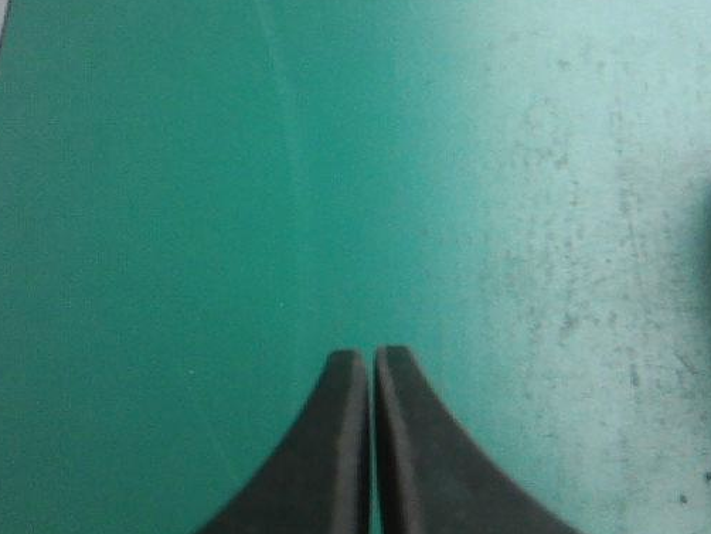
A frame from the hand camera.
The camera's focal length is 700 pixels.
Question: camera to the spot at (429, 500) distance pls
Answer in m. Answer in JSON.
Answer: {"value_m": 0.075}

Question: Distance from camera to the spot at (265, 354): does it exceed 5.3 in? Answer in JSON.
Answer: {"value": true}

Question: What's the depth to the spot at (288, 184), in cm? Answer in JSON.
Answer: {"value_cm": 32.0}

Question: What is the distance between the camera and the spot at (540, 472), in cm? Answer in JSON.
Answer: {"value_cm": 26.3}

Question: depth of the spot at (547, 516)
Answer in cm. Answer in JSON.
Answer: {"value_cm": 7.2}

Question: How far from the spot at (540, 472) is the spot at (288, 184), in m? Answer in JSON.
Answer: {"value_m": 0.160}

